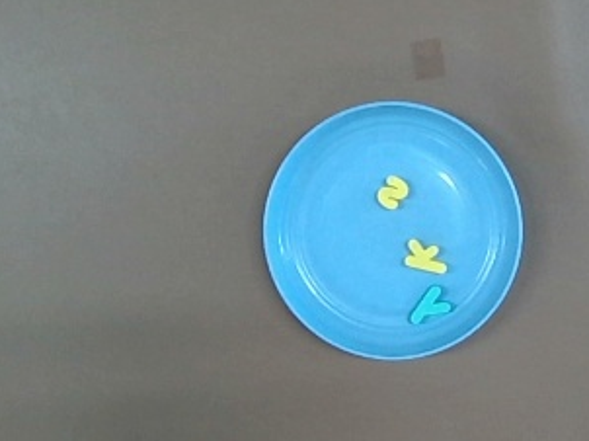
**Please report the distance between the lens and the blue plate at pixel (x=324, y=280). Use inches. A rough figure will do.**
Its depth is about 24in.

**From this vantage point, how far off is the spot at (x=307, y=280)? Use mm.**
Depth: 600mm.

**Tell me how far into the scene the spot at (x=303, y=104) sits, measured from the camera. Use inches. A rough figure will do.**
Roughly 24in from the viewpoint.

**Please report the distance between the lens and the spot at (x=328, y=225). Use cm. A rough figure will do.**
Approximately 60cm.

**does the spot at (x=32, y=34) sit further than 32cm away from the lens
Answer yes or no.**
Yes

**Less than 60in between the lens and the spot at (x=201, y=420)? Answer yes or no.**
Yes

